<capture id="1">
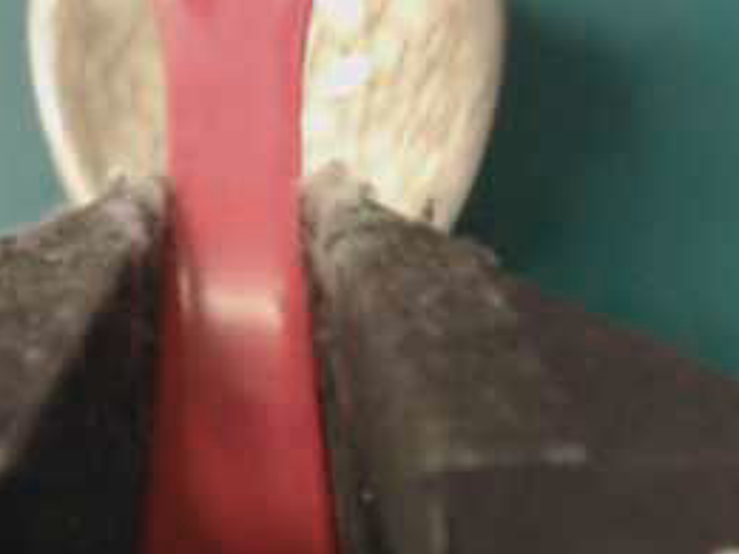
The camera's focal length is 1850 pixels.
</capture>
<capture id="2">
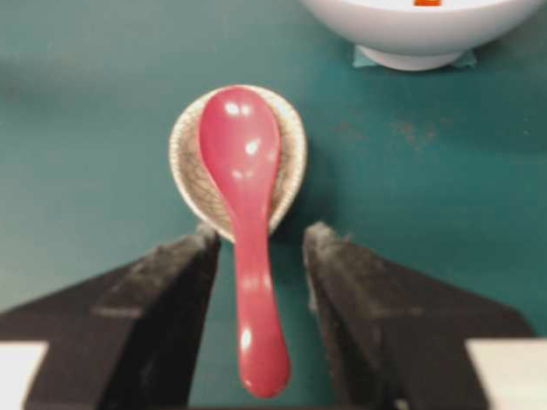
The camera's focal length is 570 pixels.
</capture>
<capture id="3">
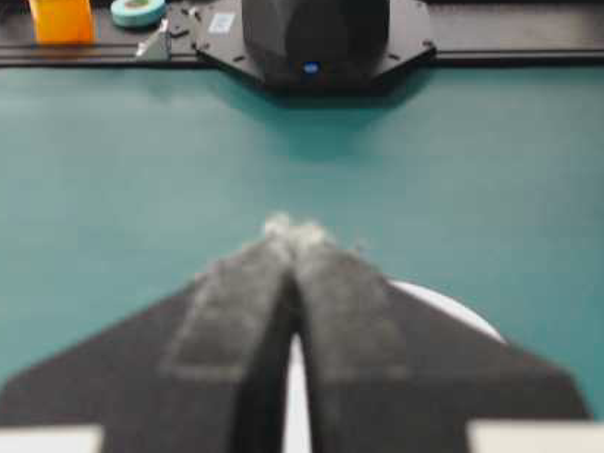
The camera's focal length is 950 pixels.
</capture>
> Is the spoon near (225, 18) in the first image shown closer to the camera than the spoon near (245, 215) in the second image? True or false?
True
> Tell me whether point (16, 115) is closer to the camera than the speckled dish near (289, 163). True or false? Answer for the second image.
False
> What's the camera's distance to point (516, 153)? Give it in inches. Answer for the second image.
Approx. 11.1 in
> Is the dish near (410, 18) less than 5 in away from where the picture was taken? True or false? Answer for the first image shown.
False
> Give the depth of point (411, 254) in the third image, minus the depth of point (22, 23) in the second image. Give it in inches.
8.3 in
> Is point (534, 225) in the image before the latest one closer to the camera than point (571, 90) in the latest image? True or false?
True
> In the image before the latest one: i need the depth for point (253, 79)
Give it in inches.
Approx. 13.0 in
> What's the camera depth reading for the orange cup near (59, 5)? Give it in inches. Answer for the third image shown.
Approx. 31.5 in
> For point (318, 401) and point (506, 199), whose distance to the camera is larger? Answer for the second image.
Point (506, 199)
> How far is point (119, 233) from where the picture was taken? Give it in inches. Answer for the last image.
Approx. 24.4 in
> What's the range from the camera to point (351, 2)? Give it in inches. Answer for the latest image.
Approx. 29.1 in
